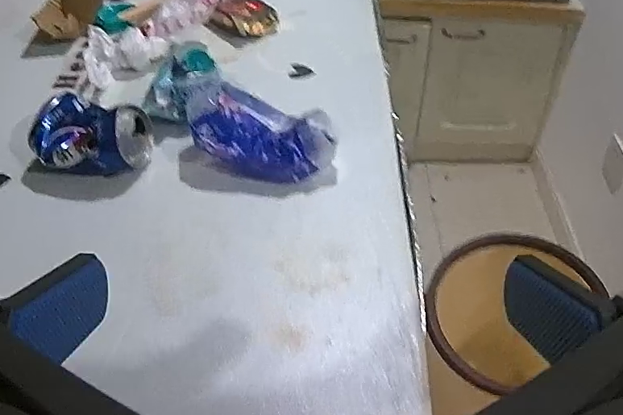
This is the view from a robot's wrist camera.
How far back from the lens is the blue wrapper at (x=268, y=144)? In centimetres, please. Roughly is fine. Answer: Approximately 51cm
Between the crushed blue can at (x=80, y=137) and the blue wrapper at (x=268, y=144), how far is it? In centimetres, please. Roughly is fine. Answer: Approximately 16cm
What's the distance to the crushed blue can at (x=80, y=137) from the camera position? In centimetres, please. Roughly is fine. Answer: Approximately 48cm
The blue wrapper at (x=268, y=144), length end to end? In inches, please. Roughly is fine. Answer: Approximately 5in
